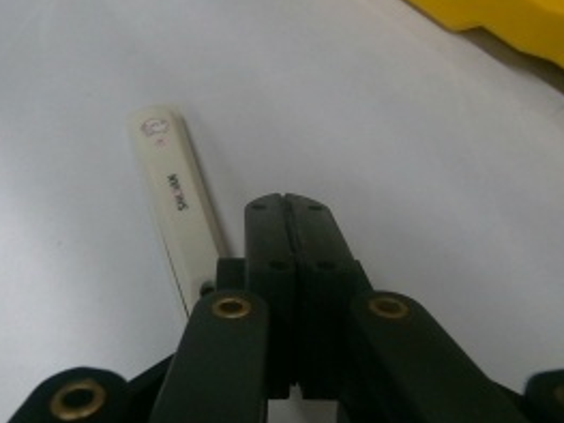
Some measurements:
Q1. Who's closer to the camera, the spot at x=485, y=190 or the spot at x=136, y=366?
A1. The spot at x=136, y=366.

Q2. If you measured straight from the spot at x=256, y=140 to the spot at x=348, y=119 with a ruler, what would you get?
A2. Approximately 29 millimeters.

Q3. What's the as-the-crow-flies distance from the spot at x=239, y=37 to the spot at x=410, y=136?
A3. Approximately 66 millimeters.

Q4. Need depth of the spot at x=410, y=136 from the camera.
A4. Approximately 142 millimeters.

Q5. Please verify whether the lens is less than 80 millimeters from the spot at x=239, y=37. Answer yes or no.
A5. No.

Q6. Pick the nearer of the spot at x=256, y=140 and the spot at x=395, y=44.
A6. The spot at x=256, y=140.

Q7. How far into the scene is the spot at x=348, y=119, counting from the camera?
A7. Approximately 143 millimeters.

